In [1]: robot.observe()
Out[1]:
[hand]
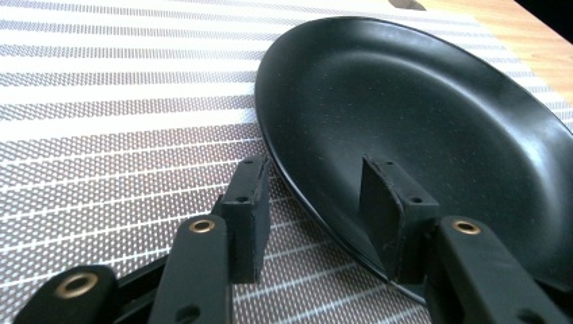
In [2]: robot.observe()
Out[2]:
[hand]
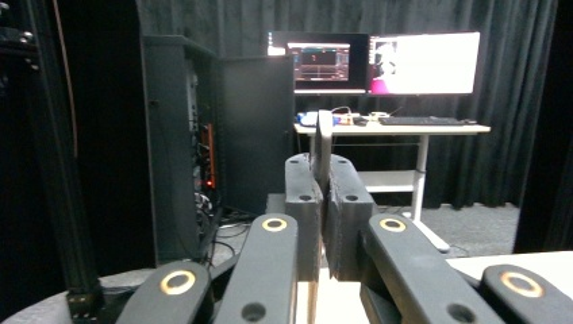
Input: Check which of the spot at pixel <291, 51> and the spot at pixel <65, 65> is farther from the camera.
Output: the spot at pixel <291, 51>
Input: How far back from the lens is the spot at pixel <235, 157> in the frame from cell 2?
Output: about 73.0 inches
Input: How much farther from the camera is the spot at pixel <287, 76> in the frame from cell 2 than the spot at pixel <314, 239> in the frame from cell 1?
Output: 53.9 inches
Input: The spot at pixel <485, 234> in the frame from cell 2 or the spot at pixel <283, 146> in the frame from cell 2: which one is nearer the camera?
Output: the spot at pixel <283, 146> in the frame from cell 2
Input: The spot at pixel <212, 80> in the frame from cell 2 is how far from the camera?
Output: about 69.5 inches
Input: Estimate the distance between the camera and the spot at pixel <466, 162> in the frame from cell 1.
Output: about 7.2 inches
